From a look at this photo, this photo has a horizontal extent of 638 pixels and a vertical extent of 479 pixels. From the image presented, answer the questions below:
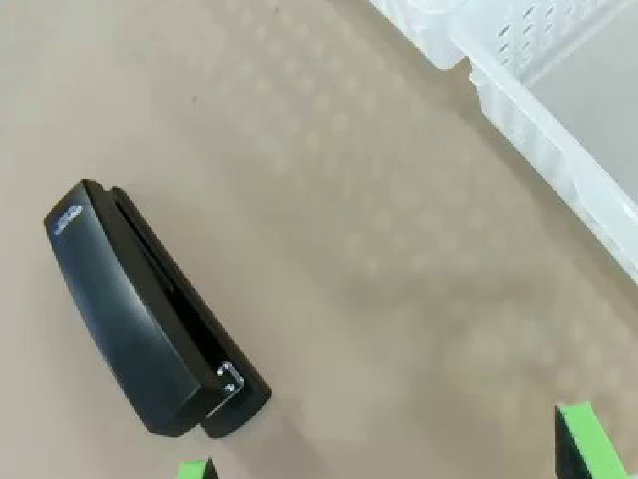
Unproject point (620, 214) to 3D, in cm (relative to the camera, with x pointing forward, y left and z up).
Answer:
(16.0, -8.5, 0.8)

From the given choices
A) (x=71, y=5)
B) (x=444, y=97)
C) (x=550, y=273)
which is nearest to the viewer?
(x=550, y=273)

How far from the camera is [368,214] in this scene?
252mm

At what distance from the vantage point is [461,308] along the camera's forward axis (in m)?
0.237

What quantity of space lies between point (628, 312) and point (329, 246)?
12.5 centimetres

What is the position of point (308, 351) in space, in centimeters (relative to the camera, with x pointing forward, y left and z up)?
(24.8, 0.4, -4.6)

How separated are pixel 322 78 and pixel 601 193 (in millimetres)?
142

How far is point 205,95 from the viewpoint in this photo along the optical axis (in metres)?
0.278

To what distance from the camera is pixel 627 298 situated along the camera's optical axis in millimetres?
222

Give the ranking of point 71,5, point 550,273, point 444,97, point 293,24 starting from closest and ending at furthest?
1. point 550,273
2. point 444,97
3. point 293,24
4. point 71,5

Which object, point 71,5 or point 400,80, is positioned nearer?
point 400,80

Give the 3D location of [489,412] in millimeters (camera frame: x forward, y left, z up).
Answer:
(228, -67, -68)

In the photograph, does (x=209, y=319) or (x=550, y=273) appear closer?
(x=550, y=273)

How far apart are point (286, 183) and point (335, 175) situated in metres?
0.021

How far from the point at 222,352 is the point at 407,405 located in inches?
3.08

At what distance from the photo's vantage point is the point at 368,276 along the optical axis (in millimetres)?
248

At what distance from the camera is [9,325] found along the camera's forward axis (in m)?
0.284

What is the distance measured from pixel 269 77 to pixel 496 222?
0.119m

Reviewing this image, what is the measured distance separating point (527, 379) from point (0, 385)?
253mm

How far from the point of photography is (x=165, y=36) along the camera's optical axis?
289 millimetres

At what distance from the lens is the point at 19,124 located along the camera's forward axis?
30.2 centimetres

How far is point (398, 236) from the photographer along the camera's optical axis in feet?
0.811
